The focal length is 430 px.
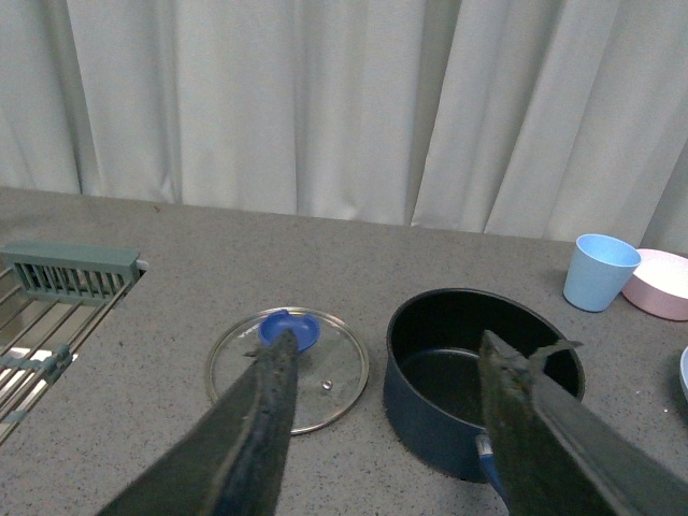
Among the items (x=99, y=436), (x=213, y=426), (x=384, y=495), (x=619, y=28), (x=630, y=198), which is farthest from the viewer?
(x=630, y=198)

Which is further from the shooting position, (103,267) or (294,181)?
(294,181)

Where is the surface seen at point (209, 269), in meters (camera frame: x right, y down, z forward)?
(-0.188, 0.006, 0.598)

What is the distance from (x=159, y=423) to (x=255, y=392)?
370mm

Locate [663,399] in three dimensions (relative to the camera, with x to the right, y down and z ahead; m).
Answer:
(0.342, 0.144, 0.454)

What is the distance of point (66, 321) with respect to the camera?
586 millimetres

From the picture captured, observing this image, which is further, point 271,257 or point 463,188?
point 463,188

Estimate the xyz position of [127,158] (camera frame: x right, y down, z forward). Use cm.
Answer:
(-36.0, -17.7, 71.0)

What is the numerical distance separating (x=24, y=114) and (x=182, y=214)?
0.288m

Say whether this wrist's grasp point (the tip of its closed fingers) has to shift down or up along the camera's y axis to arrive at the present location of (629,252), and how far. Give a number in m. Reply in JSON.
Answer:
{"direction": "up", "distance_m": 0.035}

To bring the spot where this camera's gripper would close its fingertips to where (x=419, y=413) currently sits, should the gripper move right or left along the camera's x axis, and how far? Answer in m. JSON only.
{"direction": "right", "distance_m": 0.050}

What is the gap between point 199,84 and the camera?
2.082 feet

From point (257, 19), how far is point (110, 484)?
0.565m

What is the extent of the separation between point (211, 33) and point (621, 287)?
25.54 inches

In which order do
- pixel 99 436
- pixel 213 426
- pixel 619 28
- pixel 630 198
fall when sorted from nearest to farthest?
pixel 213 426, pixel 99 436, pixel 619 28, pixel 630 198

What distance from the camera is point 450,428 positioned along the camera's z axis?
12.75 inches

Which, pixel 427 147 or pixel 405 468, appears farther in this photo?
pixel 427 147

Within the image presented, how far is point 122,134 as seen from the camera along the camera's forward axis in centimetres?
68.5

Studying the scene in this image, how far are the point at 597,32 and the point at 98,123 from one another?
0.728 m

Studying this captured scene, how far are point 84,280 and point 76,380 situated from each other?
24.7 centimetres

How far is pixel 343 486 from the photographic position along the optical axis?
0.350 metres

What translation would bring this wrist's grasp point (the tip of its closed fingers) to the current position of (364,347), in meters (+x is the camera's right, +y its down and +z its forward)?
(0.013, 0.074, 0.377)

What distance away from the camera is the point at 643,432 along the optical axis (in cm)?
41.6

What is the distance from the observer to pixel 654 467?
6.2 cm

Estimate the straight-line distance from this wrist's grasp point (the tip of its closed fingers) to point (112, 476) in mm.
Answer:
350

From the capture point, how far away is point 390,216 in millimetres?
728

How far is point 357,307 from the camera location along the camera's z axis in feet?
1.795
